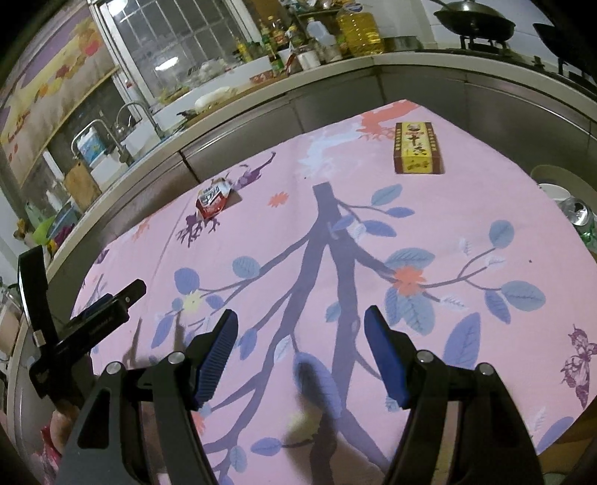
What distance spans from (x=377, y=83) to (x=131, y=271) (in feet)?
3.204

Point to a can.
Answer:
(576, 216)

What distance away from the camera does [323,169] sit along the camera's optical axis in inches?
12.42

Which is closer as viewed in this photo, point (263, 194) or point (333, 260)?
point (333, 260)

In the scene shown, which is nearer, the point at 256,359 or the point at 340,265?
the point at 256,359

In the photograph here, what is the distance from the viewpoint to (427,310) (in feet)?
0.490

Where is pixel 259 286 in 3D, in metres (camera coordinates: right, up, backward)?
(-0.041, -0.031, -0.224)

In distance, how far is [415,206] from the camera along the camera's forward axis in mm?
212

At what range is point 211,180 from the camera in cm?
48.7

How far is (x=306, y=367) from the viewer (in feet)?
0.524

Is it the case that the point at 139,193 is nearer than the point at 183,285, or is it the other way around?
the point at 183,285

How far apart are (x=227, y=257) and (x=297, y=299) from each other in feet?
0.389

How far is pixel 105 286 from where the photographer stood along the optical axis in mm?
395

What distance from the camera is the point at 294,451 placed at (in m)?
0.120

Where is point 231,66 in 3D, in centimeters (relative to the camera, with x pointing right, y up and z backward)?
(-35.6, 97.1, -84.1)

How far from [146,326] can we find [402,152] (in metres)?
0.400

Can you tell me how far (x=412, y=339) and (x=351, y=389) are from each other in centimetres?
5.6

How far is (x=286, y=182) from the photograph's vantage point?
331 millimetres
